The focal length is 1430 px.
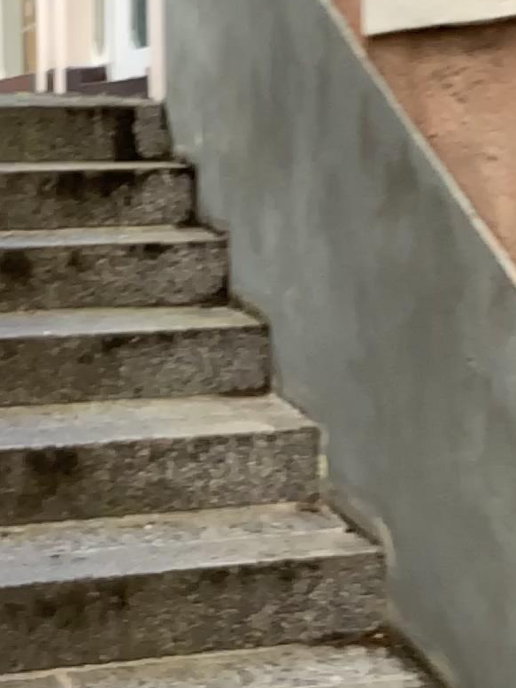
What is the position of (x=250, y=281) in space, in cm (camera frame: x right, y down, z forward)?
(-2, -15, 335)

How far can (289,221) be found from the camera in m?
3.08

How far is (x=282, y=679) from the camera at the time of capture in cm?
247

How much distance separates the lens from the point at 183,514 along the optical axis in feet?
9.16

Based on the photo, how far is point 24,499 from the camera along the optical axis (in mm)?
2756

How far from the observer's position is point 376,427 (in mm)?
2713

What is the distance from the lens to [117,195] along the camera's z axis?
3.73 meters

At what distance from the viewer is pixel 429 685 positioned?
250 cm

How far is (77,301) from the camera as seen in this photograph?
10.7 feet

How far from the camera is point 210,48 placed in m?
3.58
